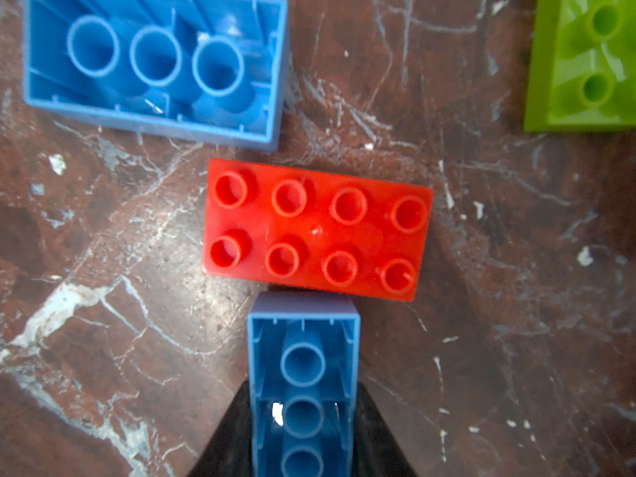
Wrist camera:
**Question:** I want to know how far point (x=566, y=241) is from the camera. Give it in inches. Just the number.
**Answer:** 4.0

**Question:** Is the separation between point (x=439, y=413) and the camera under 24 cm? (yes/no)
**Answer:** yes

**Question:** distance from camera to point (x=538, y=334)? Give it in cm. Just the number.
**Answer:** 10.7

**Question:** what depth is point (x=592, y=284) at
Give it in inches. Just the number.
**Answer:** 4.1

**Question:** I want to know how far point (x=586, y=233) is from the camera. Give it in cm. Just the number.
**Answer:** 10.2

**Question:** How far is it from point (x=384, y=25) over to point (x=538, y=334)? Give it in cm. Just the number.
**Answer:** 11.7

